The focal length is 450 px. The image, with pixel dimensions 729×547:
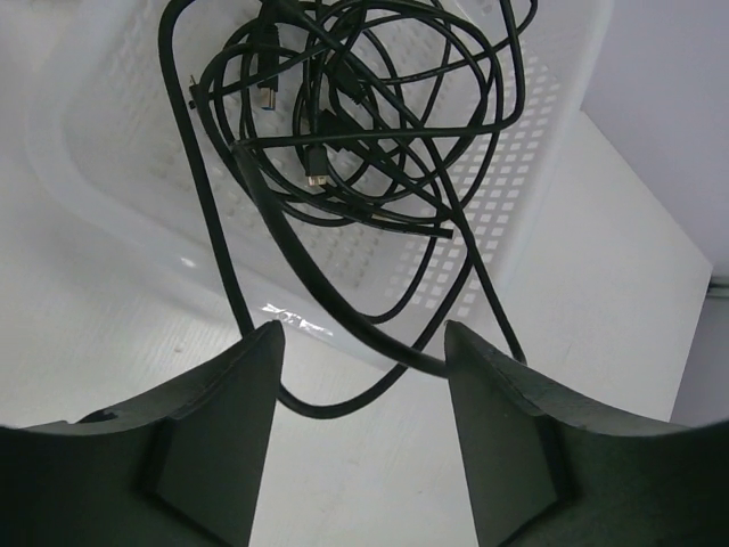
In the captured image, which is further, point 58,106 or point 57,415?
point 57,415

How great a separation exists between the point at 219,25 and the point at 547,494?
0.317 meters

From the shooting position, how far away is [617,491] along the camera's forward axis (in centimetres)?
5.2

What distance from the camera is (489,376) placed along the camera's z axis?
0.315 feet

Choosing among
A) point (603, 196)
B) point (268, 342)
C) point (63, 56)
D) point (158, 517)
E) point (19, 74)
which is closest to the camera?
point (158, 517)

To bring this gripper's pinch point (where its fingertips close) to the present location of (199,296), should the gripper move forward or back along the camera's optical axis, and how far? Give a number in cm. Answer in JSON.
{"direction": "forward", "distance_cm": 14.8}

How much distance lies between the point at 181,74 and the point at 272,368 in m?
0.228

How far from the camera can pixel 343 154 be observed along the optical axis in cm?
33.7

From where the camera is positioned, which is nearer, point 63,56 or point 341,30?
point 63,56

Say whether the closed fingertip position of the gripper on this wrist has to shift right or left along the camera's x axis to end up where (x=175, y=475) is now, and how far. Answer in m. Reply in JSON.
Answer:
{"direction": "left", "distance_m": 0.028}

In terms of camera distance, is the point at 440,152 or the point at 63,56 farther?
the point at 440,152

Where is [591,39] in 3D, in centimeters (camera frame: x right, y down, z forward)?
(16.8, -18.0, 33.1)

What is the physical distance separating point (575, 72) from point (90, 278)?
0.359 metres

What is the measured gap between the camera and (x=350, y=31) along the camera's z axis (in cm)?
28.8

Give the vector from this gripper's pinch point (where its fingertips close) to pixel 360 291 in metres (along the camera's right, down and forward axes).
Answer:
(-0.004, -0.009, 0.209)

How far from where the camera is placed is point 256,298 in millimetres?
214

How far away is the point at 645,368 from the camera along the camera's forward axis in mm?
599

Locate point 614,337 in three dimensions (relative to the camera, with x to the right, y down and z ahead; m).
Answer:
(0.311, 0.072, 0.557)

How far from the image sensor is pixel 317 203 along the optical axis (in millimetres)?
304

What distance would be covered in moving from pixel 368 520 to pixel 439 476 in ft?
0.258

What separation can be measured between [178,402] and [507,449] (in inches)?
2.41

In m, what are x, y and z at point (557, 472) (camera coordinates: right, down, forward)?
(0.026, 0.026, 0.061)

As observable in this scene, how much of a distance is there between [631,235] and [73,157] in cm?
59.7

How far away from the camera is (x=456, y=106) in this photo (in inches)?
15.21

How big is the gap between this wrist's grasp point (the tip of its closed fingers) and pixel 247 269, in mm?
87

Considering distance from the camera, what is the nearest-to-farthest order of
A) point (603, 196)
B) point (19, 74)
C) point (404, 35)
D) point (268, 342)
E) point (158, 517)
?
point (158, 517), point (268, 342), point (19, 74), point (404, 35), point (603, 196)

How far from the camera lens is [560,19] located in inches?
13.55
